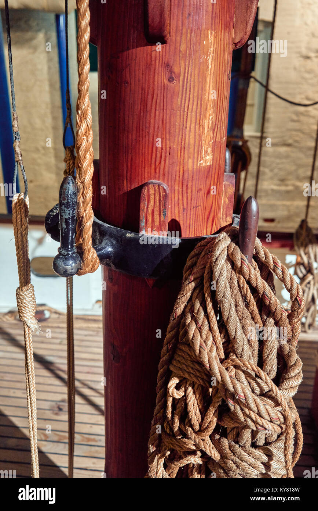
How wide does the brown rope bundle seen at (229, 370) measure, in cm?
27.9 centimetres.
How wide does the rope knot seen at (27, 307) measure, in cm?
4.0 centimetres.
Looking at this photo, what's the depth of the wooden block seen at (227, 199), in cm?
144.8 centimetres.
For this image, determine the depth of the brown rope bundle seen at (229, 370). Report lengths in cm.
122.3 centimetres.
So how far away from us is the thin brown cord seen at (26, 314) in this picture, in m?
1.367 metres.
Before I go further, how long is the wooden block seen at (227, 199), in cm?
12.4 centimetres.
